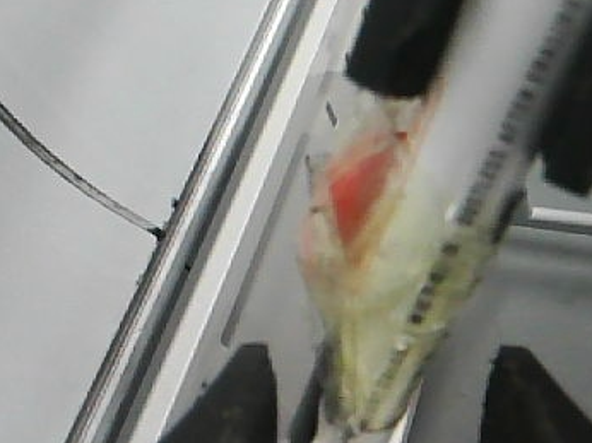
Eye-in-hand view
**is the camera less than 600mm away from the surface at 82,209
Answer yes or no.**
Yes.

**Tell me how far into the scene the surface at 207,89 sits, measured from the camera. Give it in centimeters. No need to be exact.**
39cm.

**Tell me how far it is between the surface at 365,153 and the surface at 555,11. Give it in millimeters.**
34mm.

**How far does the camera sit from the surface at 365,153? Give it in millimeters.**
106mm.

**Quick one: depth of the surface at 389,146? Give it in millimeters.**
101mm.

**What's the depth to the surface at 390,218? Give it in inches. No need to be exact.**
4in.

